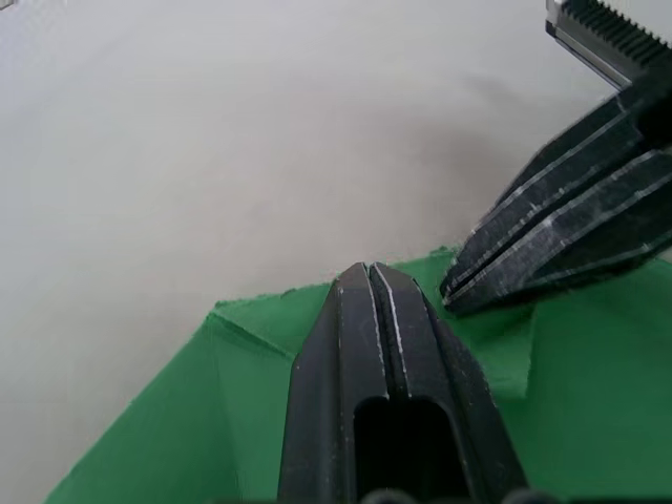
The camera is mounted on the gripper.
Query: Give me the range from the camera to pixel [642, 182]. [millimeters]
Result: Approximately 78 mm.
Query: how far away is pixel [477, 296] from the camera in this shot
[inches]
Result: 3.6 in from the camera.
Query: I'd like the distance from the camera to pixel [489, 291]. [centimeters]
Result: Approximately 8.8 cm.
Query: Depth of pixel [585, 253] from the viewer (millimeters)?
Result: I'd estimate 79 mm.
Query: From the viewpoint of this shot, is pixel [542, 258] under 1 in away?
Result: Nope
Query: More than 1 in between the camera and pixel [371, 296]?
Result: Yep
